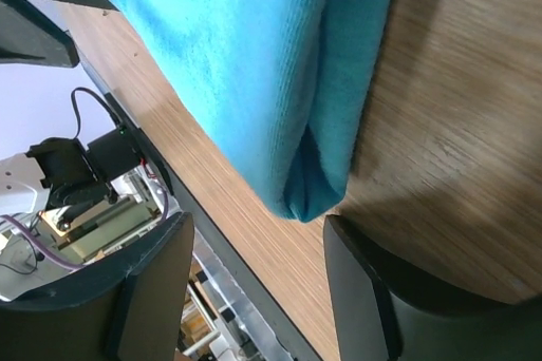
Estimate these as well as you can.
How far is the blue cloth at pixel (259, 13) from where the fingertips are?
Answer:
Approximately 8.3 centimeters.
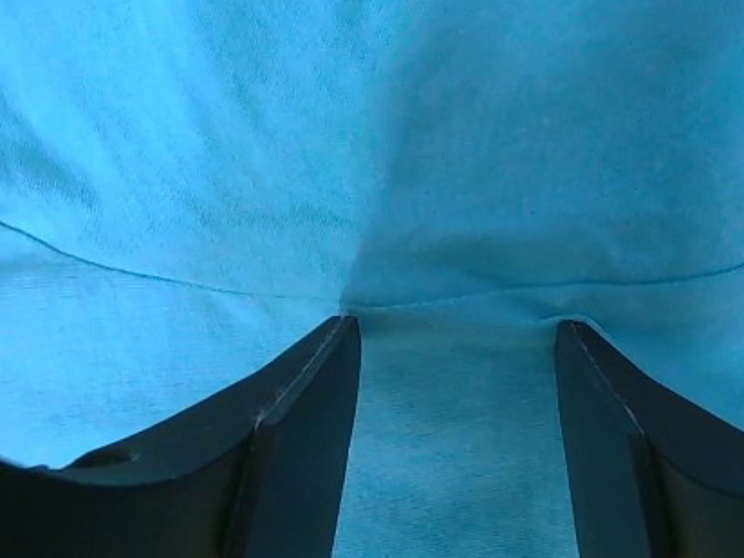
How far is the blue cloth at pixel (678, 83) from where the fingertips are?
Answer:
Approximately 6.8 centimeters.
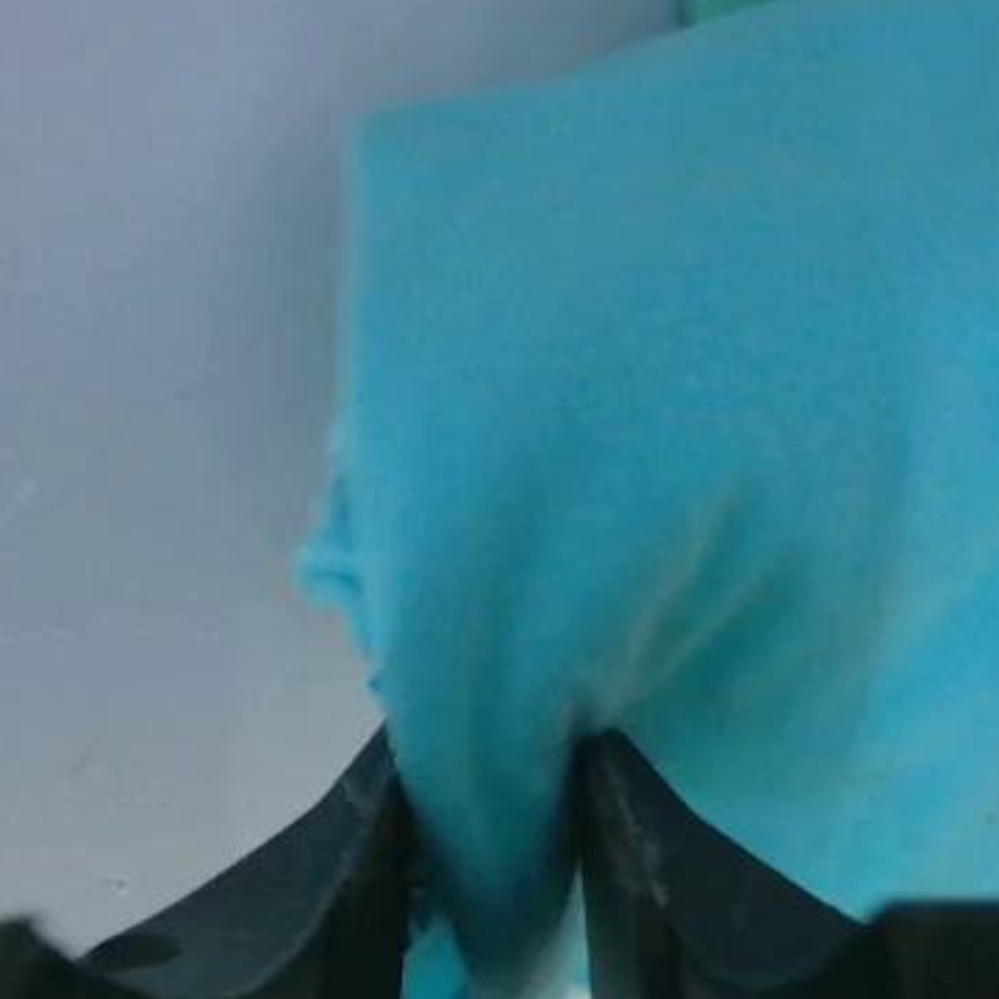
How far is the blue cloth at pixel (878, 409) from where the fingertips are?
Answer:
Approximately 7.9 centimeters.
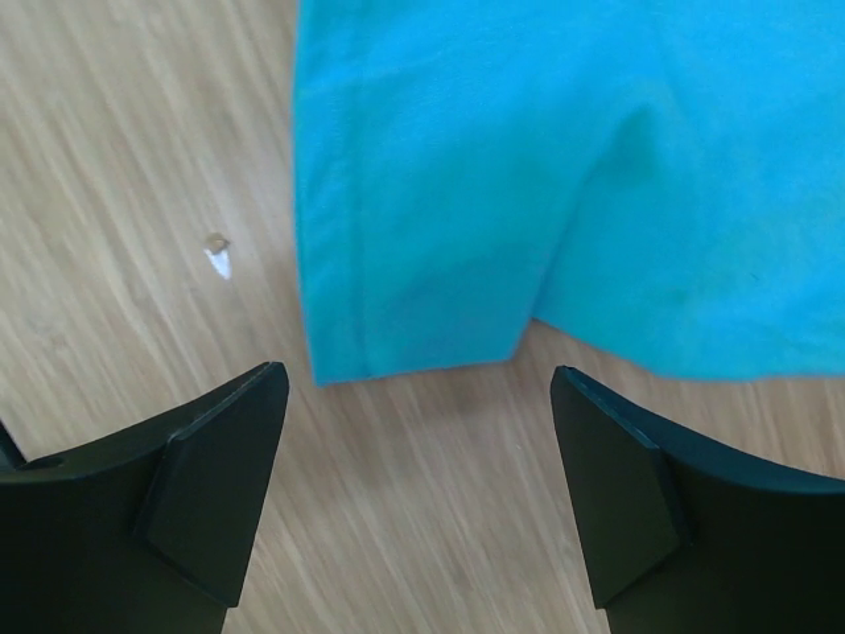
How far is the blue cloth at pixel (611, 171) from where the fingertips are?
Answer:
Approximately 10.1 centimeters.
